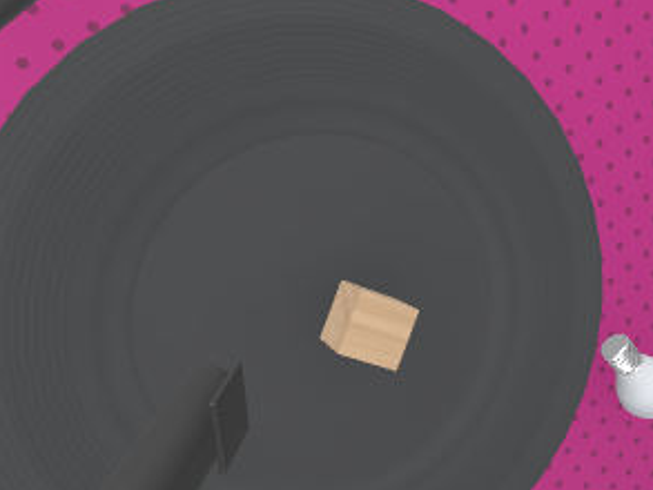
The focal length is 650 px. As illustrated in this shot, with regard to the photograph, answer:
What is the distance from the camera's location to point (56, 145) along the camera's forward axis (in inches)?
8.22

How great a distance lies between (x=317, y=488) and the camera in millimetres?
251

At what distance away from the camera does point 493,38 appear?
0.255 meters

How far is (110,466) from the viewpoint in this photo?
0.224 metres

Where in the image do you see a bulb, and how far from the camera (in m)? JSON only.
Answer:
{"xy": [640, 379], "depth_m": 0.266}

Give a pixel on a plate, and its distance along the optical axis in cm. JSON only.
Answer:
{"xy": [244, 248], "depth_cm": 23.5}

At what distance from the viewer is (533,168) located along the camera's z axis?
252mm

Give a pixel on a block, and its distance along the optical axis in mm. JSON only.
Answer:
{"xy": [368, 326], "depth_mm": 225}

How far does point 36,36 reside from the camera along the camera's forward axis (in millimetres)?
217

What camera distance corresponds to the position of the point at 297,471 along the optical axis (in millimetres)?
248

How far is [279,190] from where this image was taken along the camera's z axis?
0.236 m
